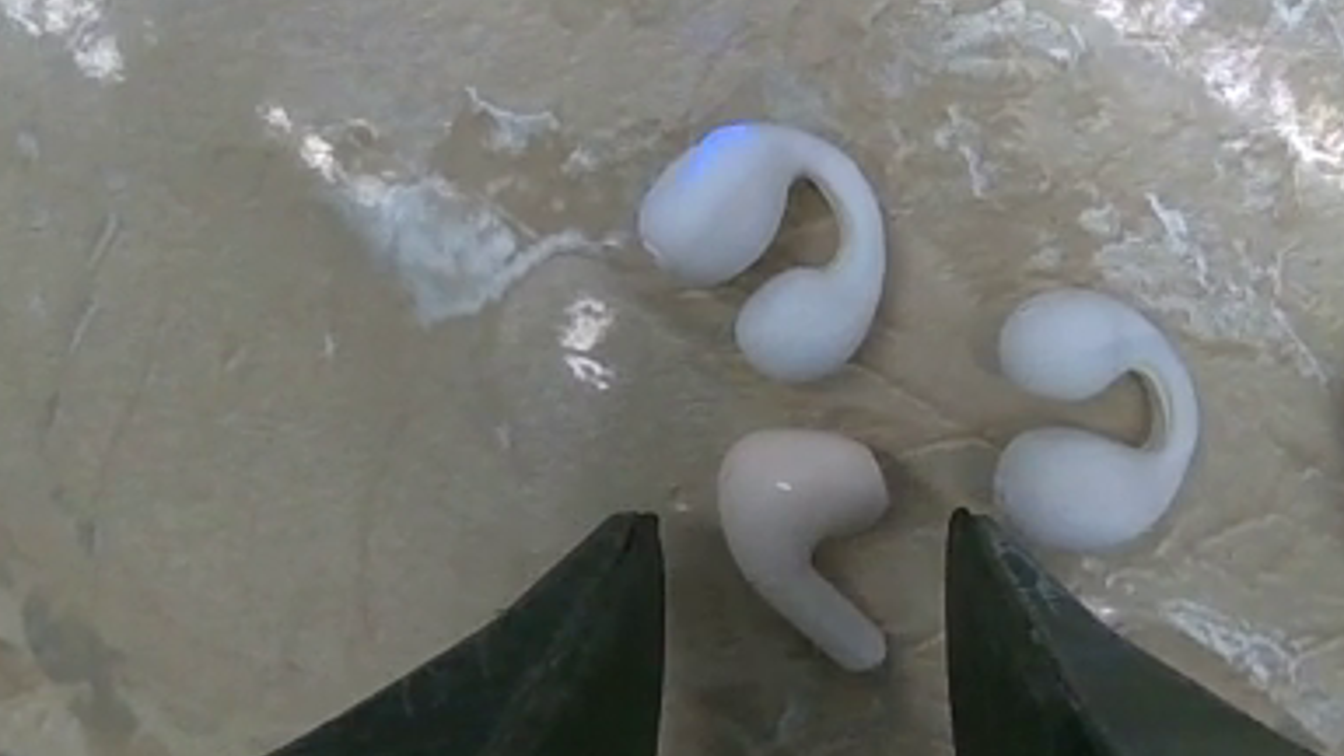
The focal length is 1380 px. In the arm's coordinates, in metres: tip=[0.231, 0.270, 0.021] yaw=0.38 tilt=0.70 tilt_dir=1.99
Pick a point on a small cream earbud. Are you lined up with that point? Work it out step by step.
Small cream earbud: at (803, 526)
Going straight down, the gripper lands at: (805, 523)
Error right in the picture ≈ 0.000 m
Error up in the picture ≈ -0.001 m
Picture right, in the arm's axes = (cos(yaw), sin(yaw)) = (cos(0.38), sin(0.38)) = (0.929, 0.371)
Picture up, in the arm's axes = (-sin(yaw), cos(yaw)) = (-0.371, 0.929)
Move = error right * picture right + error up * picture up = 0.000 * (0.929, 0.371) + (-0.001) * (-0.371, 0.929) = (0.000, -0.001) m
Goal = tip + move = (0.231, 0.270) + (0.000, -0.001) = (0.231, 0.269) m
Length of the move = sqrt(0.000^2 + (-0.001)^2) = 0.001 m
Lined up (within 0.02 m)? 0.001 < 0.02, so yes
